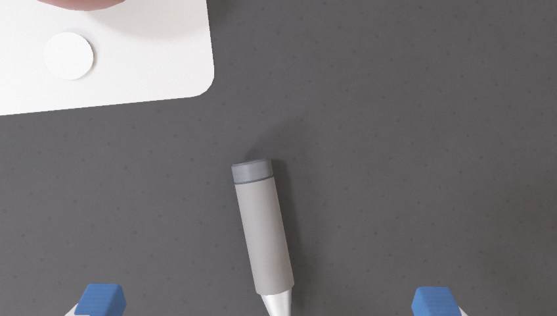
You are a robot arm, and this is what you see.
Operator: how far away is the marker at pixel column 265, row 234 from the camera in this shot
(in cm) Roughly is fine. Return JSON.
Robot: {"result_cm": 16}
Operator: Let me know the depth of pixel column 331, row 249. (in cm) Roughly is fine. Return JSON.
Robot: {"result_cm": 18}
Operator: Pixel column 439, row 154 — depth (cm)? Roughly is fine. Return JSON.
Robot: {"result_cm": 19}
